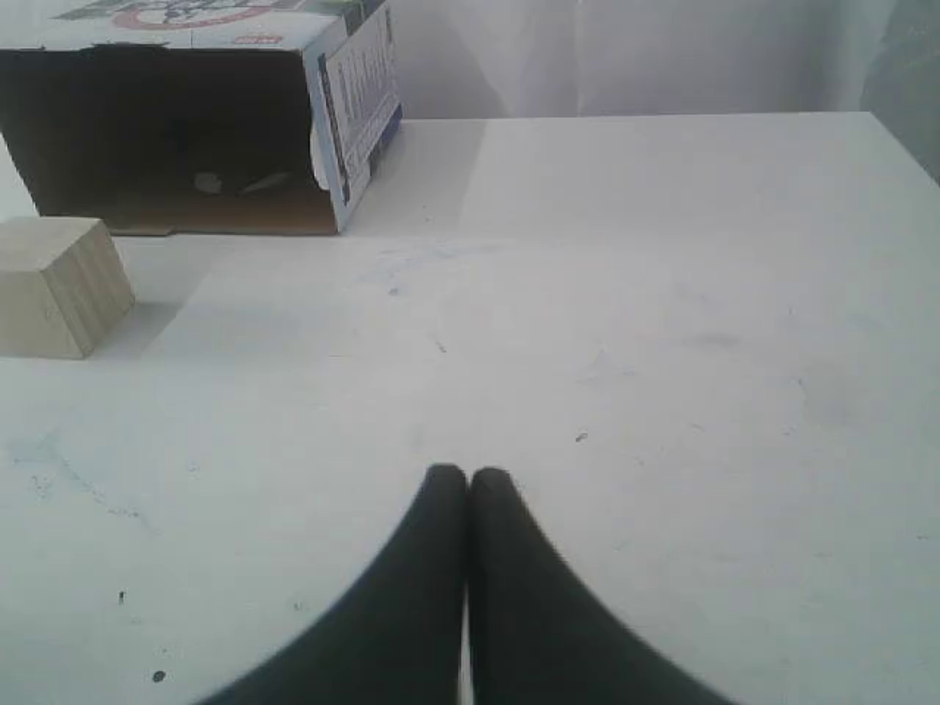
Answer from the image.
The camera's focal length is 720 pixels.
In this image, the cube @ column 56, row 285 sits on the gripper's left.
Measured along the approach axis, the fingertips are short of the cube @ column 56, row 285 by 285 millimetres.
